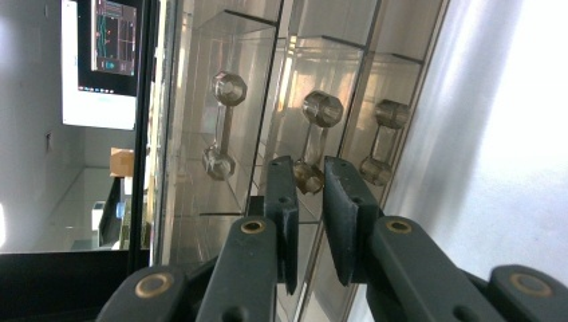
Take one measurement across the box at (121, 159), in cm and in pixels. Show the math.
Physical size ≈ 17.8 cm
Edges: (121, 149), (121, 176)
Size in the image = 176 - 149 = 27 px
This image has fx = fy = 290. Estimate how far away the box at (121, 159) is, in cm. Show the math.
Distance from the camera = focal length * physical size / size in the image = 290 * 17.8 / 27 = 191.2 cm
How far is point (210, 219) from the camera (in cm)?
9.7
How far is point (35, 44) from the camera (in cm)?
250.9
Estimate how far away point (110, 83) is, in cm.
216.3
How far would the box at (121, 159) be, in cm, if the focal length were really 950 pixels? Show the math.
Distance from the camera = focal length * physical size / size in the image = 950 * 17.8 / 27 = 626.3 cm
